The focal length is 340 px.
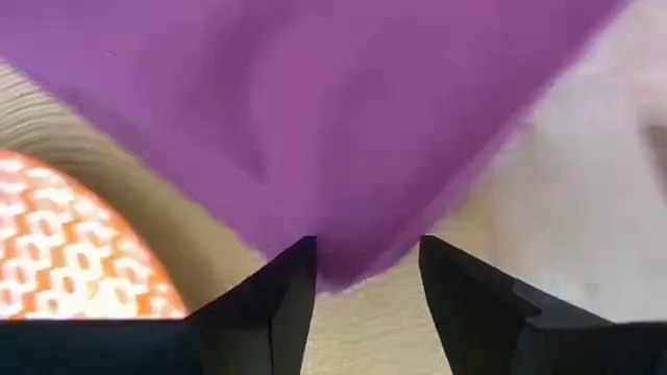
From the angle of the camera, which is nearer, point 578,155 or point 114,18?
point 578,155

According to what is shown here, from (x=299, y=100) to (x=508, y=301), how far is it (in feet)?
0.305

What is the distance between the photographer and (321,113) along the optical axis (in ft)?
0.401

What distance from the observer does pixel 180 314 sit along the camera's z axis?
5.25 inches

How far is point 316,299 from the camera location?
0.136 m

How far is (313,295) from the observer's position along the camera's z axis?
0.094 metres

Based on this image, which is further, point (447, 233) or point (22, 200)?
point (22, 200)

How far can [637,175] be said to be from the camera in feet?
0.346

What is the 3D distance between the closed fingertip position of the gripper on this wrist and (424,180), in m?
0.032

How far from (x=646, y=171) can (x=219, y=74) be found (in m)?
0.149

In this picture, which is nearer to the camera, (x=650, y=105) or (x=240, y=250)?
(x=650, y=105)

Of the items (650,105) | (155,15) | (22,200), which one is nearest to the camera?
(650,105)

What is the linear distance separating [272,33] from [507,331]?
117 millimetres

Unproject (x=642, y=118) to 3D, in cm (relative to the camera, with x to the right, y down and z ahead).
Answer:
(9.4, -2.2, 10.2)

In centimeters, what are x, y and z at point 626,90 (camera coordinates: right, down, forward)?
(8.9, -3.0, 10.2)

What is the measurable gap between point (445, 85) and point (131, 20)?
12.5 centimetres

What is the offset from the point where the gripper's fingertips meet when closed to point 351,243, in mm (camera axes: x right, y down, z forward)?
(-4, 2, 18)

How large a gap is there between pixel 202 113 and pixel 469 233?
111 millimetres

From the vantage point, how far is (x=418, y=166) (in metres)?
0.119

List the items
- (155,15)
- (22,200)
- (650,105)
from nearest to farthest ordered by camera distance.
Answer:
(650,105) < (155,15) < (22,200)

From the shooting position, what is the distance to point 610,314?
11.5cm

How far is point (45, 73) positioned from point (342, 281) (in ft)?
0.507

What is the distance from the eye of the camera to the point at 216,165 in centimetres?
13.5

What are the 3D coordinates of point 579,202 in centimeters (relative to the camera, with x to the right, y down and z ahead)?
(8.1, 0.4, 11.0)

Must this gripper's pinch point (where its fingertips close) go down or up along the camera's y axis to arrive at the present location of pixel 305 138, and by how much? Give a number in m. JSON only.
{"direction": "up", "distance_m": 0.038}

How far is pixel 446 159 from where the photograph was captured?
117 mm

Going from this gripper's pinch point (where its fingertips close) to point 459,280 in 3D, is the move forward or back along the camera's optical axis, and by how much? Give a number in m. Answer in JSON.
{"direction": "back", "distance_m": 0.031}
